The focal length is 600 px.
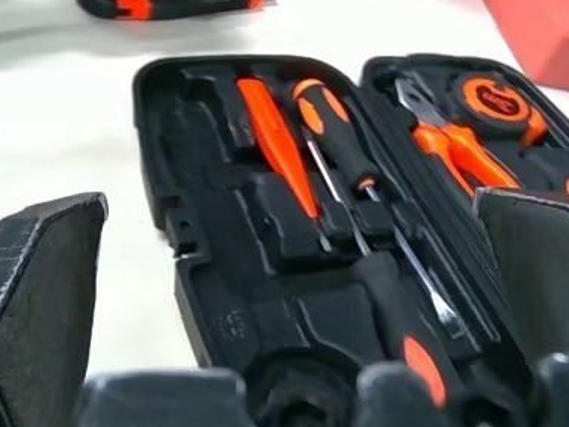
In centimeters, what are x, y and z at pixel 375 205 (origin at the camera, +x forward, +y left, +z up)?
(30.0, -4.5, 0.4)

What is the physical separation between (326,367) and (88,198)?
0.536 feet

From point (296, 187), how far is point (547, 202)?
0.713 ft

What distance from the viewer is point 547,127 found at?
38.7 cm

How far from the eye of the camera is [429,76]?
1.305 ft

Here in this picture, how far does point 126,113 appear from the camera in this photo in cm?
32.6

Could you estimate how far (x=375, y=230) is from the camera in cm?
28.9

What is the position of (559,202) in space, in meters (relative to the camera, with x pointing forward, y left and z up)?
(0.079, -0.035, 0.001)

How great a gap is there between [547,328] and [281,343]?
0.164 m

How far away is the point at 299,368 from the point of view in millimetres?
234

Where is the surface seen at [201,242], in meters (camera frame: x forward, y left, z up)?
(0.254, 0.035, -0.012)

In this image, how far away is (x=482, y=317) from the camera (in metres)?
0.272

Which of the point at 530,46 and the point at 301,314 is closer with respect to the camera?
the point at 301,314

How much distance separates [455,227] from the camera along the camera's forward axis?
11.77 inches

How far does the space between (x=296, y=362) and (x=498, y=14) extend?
408mm

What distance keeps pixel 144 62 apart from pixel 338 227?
0.168 meters

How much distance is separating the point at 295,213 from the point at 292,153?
42mm

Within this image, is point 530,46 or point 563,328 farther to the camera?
point 530,46

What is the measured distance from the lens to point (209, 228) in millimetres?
275

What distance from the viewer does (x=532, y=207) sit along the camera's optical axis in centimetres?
8.5

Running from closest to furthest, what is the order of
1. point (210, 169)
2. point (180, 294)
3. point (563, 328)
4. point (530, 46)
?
point (563, 328)
point (180, 294)
point (210, 169)
point (530, 46)

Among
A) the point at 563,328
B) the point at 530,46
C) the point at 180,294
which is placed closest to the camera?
the point at 563,328

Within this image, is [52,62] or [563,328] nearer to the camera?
[563,328]
